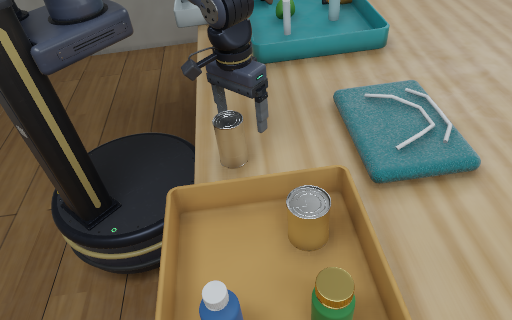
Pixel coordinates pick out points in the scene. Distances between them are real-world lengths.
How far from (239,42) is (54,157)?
29.10 inches

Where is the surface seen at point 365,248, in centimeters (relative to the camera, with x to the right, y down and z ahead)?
(16.1, 13.0, 55.4)

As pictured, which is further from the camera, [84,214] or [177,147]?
[177,147]

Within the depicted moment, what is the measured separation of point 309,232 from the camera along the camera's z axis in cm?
54.9

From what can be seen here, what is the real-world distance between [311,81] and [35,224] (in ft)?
4.55

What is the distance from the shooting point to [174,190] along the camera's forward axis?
24.22 inches

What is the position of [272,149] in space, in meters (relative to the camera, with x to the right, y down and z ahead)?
(0.034, -0.022, 0.775)

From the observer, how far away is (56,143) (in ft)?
3.48

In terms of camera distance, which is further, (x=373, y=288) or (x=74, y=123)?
(x=74, y=123)

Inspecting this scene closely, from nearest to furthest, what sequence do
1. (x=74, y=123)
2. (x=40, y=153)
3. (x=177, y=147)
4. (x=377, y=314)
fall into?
(x=377, y=314) → (x=40, y=153) → (x=177, y=147) → (x=74, y=123)

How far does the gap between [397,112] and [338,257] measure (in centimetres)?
35.8

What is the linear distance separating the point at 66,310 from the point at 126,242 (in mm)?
374

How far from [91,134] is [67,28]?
3.998 ft

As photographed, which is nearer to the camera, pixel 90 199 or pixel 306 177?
pixel 306 177

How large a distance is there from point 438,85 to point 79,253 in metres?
1.30

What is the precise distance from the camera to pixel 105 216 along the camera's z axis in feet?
4.24

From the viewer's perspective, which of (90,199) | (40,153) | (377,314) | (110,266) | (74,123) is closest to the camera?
(377,314)

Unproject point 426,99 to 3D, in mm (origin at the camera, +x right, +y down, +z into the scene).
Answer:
(360, -128, 797)

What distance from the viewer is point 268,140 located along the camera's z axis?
0.80 meters

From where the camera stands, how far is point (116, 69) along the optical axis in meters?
2.65

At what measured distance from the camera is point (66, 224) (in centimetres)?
129.0

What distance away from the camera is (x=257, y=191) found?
0.64 meters

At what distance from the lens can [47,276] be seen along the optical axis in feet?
4.73
